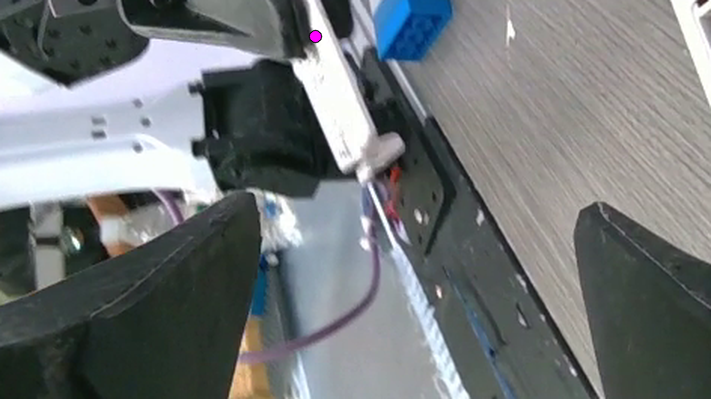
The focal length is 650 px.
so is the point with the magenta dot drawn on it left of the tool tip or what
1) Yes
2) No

1

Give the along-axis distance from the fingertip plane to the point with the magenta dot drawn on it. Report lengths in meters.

0.016 metres

